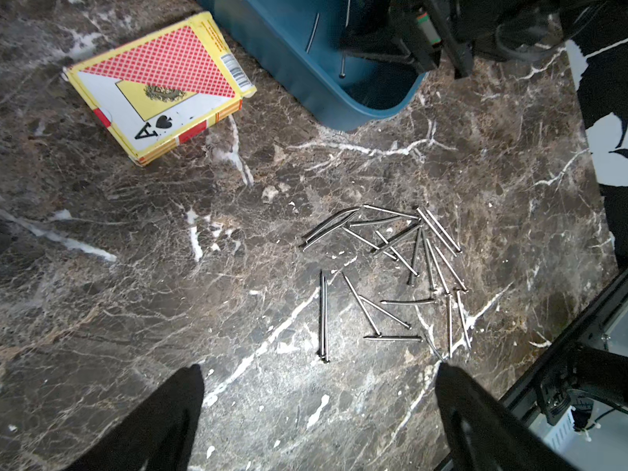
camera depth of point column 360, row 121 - 0.222 meters.
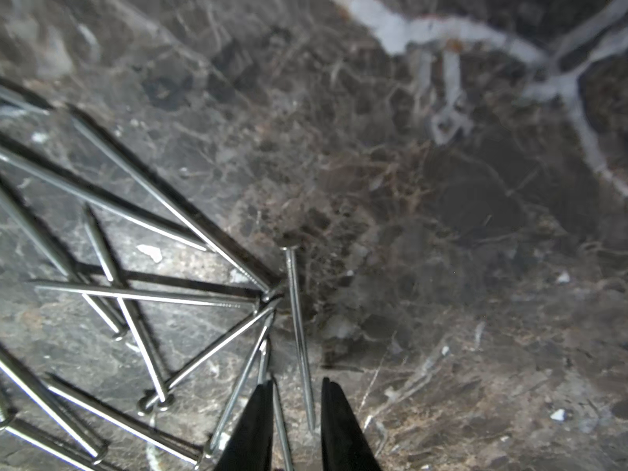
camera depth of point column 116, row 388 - 0.101 meters.
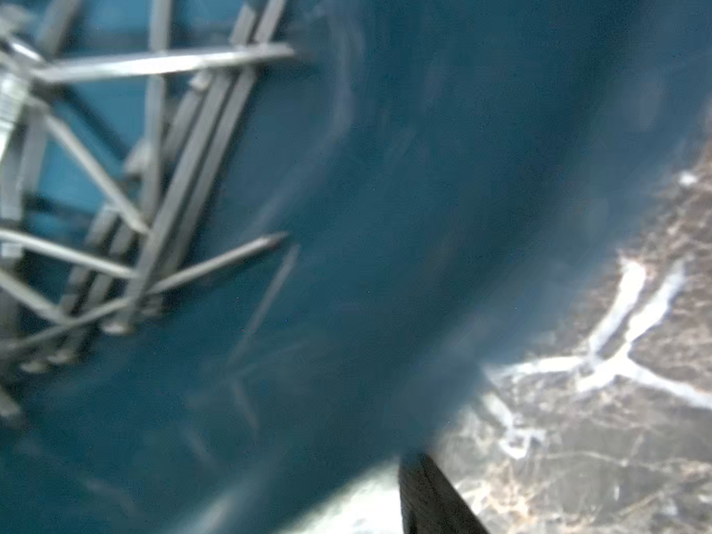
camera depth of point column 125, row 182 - 0.073 meters.
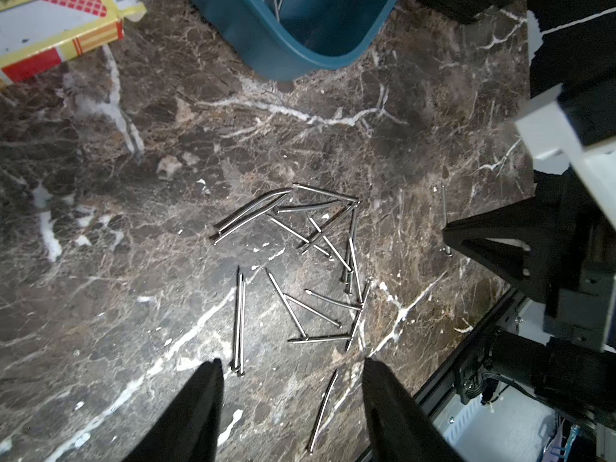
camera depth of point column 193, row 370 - 0.193 meters.
